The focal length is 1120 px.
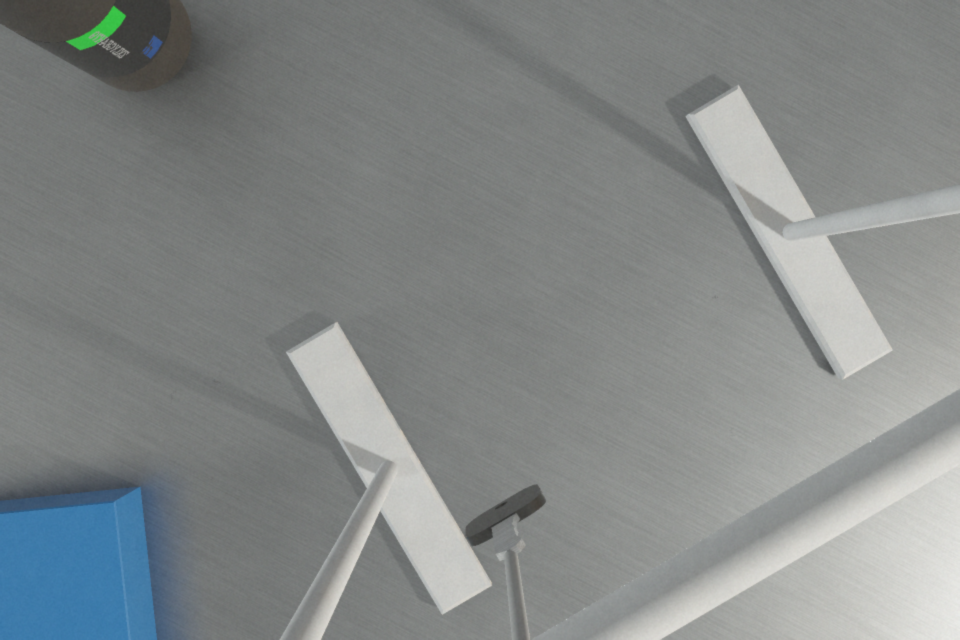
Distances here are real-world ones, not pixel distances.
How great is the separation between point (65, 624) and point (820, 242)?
16.83 inches

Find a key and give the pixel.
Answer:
[505, 521]

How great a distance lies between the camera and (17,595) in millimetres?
552

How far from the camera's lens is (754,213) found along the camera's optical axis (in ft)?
1.895

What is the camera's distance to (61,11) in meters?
0.445

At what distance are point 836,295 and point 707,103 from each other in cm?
12.0

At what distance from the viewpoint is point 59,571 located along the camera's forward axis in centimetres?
55.1

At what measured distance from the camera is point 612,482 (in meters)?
0.593

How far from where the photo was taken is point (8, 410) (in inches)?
23.29

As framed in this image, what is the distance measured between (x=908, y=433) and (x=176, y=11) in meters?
0.480

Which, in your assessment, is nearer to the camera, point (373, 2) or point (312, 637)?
point (312, 637)

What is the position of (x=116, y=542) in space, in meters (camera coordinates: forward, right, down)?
(0.551, -0.180, 0.110)

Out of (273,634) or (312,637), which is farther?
(273,634)

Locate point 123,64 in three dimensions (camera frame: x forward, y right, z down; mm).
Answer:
(530, -169, -121)

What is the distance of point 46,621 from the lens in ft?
1.811

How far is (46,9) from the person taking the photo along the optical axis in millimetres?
440

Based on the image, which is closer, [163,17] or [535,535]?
[163,17]

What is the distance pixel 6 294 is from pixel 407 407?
220mm
